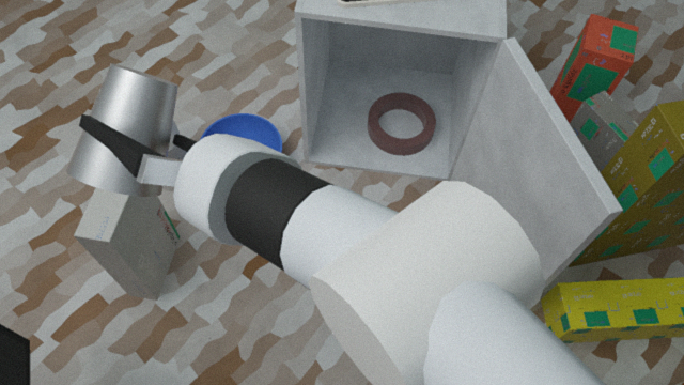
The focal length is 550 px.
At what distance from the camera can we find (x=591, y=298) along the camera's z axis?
2.241 feet

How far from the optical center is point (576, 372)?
0.628 ft

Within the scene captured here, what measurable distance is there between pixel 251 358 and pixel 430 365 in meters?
0.534

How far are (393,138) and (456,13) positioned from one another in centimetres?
27.1

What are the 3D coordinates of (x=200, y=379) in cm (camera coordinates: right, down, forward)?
(-17.8, 23.5, 69.0)

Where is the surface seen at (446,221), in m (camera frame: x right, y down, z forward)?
(0.045, 0.013, 0.236)

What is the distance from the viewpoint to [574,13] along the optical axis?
104.2 cm

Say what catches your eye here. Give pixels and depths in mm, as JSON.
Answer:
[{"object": "box", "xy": [631, 309], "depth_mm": 677}]

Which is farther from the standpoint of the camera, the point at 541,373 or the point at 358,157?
the point at 358,157

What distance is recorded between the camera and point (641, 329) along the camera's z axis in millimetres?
682

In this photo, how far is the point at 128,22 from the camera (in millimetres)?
995

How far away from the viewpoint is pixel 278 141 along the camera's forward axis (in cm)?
82.7

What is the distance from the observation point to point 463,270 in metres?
0.223

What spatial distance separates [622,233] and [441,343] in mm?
584

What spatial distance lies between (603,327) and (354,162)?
415 millimetres

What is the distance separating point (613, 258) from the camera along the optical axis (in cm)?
78.5
